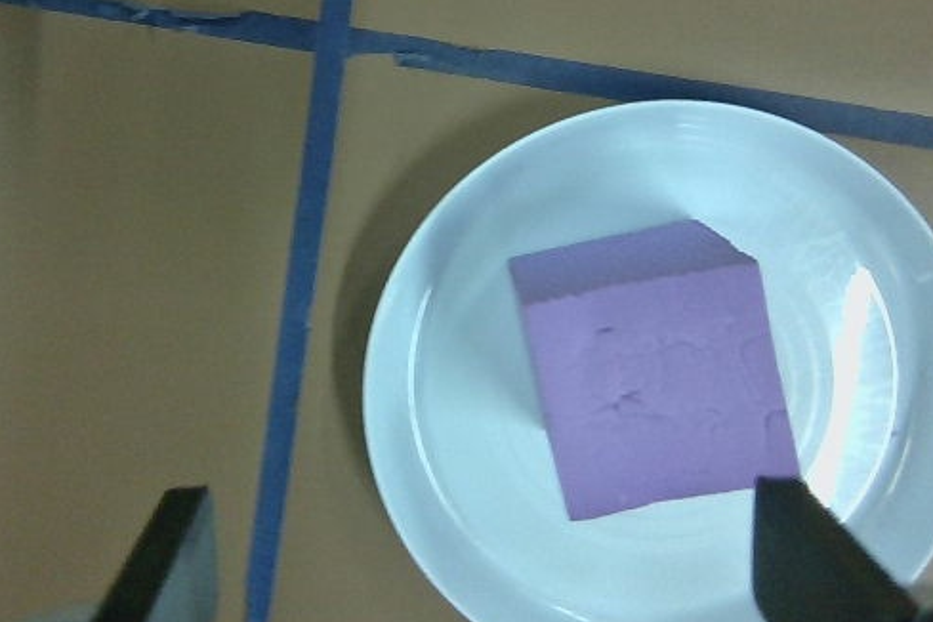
Does the purple block fit in 4 cm of space side to side?
=> nope
